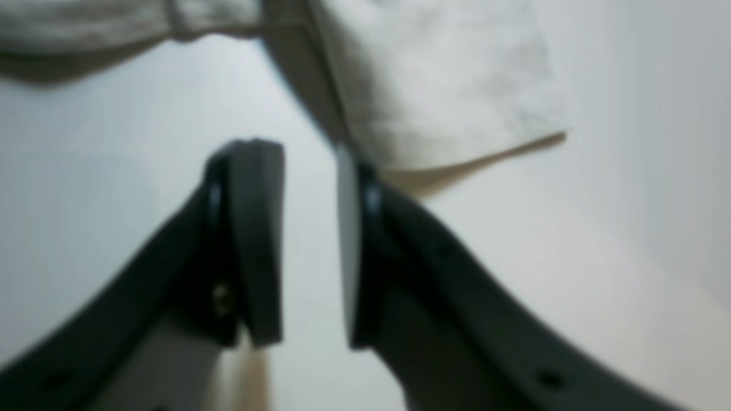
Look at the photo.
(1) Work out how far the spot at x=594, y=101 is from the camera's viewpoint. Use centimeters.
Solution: approximately 21 cm
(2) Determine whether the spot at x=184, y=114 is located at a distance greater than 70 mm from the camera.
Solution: yes
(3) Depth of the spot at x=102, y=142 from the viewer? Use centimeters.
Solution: approximately 15 cm
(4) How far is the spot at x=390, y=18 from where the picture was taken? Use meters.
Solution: approximately 0.17 m
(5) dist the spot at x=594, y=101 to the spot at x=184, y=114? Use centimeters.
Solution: approximately 16 cm
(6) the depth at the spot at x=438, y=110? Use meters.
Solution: approximately 0.18 m
